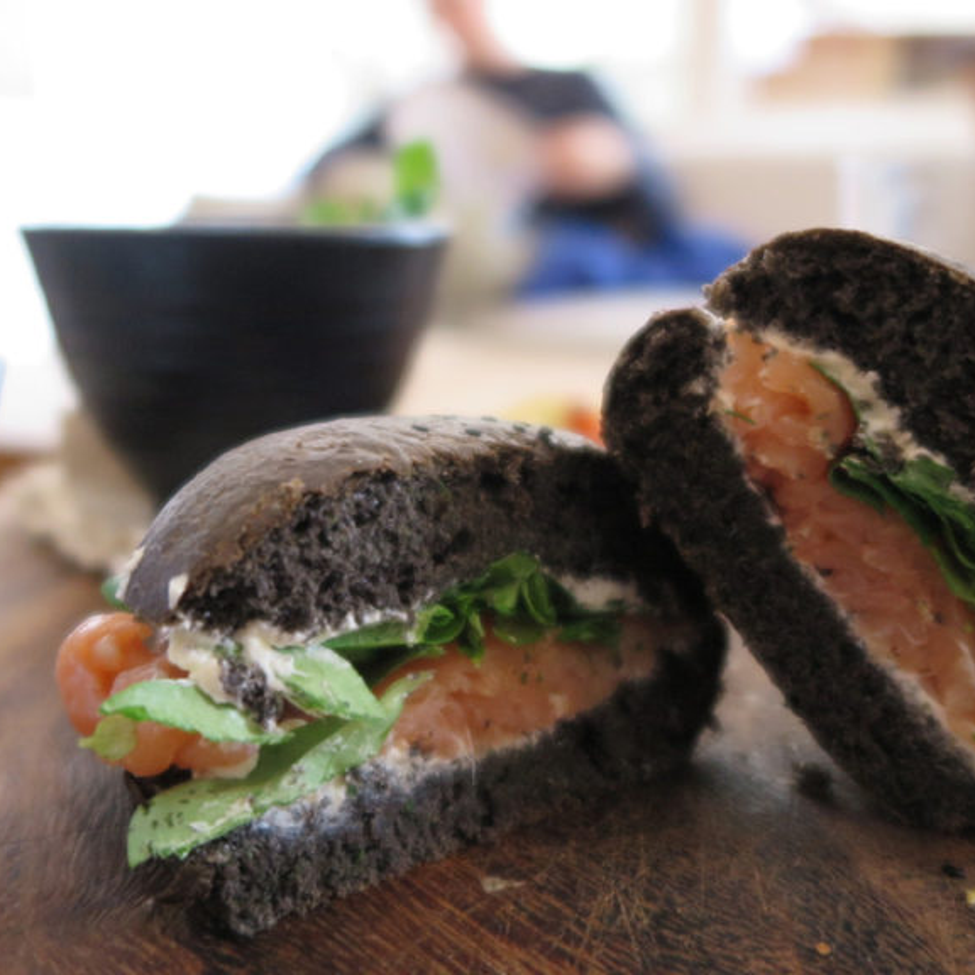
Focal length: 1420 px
What distance separates the halved sandwich @ column 385, row 657 from the camera, in centimeters? Return JSON. Answer: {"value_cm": 22.7}
what is distance of the surface at column 283, row 305 to the camera
(in centimeters) Return JSON. Answer: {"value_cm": 32.3}
How far away from the viewer does the surface at column 806, row 442 sit, in centimeters? Return JSON. Answer: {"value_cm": 23.2}
How far off is the surface at column 567, row 537 from whoever took this picture, in centimeters? Return JSON. Answer: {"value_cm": 24.1}
Find the depth of the surface at column 506, row 574. (in centimeters) Return JSON. Answer: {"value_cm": 23.4}
